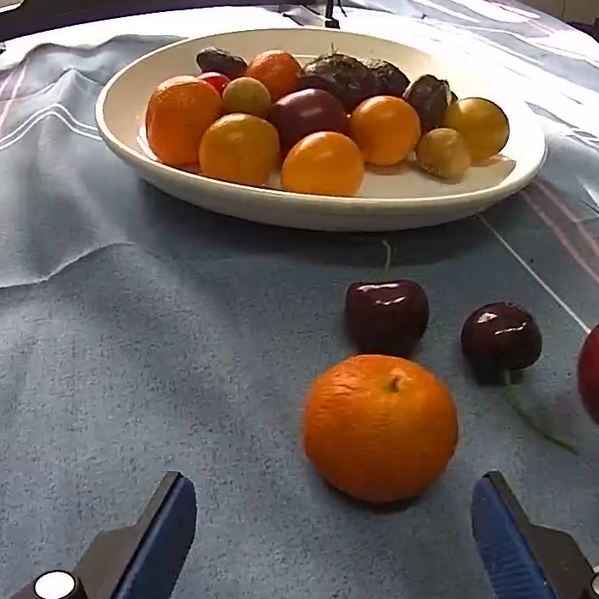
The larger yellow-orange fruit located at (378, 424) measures 0.04m across.
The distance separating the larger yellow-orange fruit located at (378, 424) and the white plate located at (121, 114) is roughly 0.23m.
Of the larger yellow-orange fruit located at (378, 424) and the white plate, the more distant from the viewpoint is the white plate.
